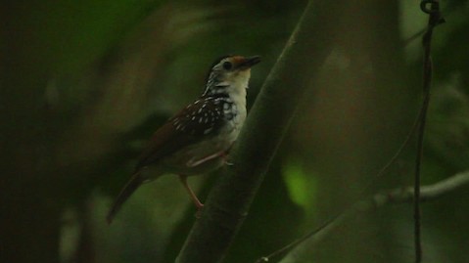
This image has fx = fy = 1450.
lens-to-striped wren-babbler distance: 92.8 cm.
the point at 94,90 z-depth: 83.1 cm.
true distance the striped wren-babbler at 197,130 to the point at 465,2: 21.3 cm.
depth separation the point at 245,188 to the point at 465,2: 15.1 cm.
